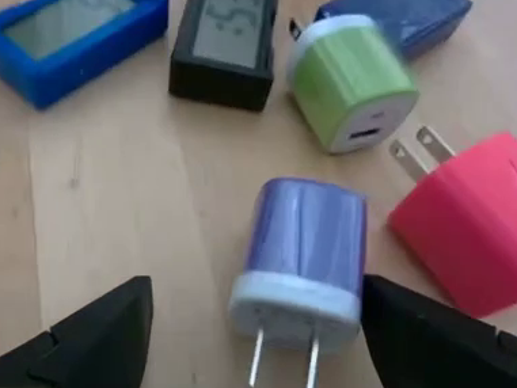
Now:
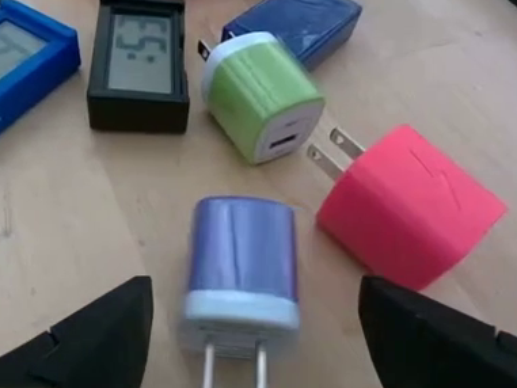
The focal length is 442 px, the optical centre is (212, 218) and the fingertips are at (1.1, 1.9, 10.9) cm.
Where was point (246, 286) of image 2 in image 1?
[307, 273]
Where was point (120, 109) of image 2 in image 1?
[201, 77]
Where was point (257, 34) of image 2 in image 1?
[354, 17]
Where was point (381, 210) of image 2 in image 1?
[465, 220]
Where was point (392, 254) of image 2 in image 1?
[470, 269]
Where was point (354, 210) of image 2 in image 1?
[433, 216]
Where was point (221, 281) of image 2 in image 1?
[282, 265]
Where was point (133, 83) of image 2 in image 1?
[218, 53]
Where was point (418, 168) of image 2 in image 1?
[515, 181]
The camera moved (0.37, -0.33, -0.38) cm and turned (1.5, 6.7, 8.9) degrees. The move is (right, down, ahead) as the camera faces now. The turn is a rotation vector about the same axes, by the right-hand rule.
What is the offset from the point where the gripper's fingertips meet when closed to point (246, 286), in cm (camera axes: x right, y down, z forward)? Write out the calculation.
Same point in image 1: (307, 273)
Lens distortion: small
Without the rotation = (307, 273) rotated by (-1.5, -6.7, -8.9) degrees = (263, 272)
Parallax in x = 263 - 246 = 17 px
Pixels from centre = 263 - 212 = 51 px
Depth = (focal length × move right - pixels from centre × move ahead) / parallax = (442 × 0.37 - 51 × (-0.38)) / 17 = (163.54 - (-19.38)) / 17 = 182.92 / 17 = 10.8 cm
Right of the camera = (x - centre x) × depth / focal length = (246 - 212) × 10.8 / 442 = 0.8 cm
Down from the camera = (y - centre y) × depth / focal length = (286 - 218) × 10.8 / 442 = 1.7 cm
Offset = (right, down, depth) - fingertips = (0.8, 1.7, 10.8) - (1.1, 1.9, 10.9) = (-0.3, -0.2, -0.1) cm
Between the fingers? yes
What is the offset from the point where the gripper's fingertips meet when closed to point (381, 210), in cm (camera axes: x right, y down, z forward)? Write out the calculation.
Same point in image 1: (465, 220)
Lens distortion: small
Without the rotation = (465, 220) rotated by (-1.5, -6.7, -8.9) degrees = (399, 198)
Parallax in x = 399 - 381 = 18 px
Pixels from centre = 399 - 212 = 187 px
Depth = (focal length × move right - pixels from centre × move ahead) / parallax = (442 × 0.37 - 187 × (-0.38)) / 18 = (163.54 - (-71.06)) / 18 = 234.6 / 18 = 13.0 cm
Right of the camera = (x - centre x) × depth / focal length = (381 - 212) × 13.0 / 442 = 5.0 cm
Down from the camera = (y - centre y) × depth / focal length = (210 - 218) × 13.0 / 442 = -0.2 cm
Offset = (right, down, depth) - fingertips = (5.0, -0.2, 13.0) - (1.1, 1.9, 10.9) = (3.9, -2.1, 2.1) cm
Between the fingers? no
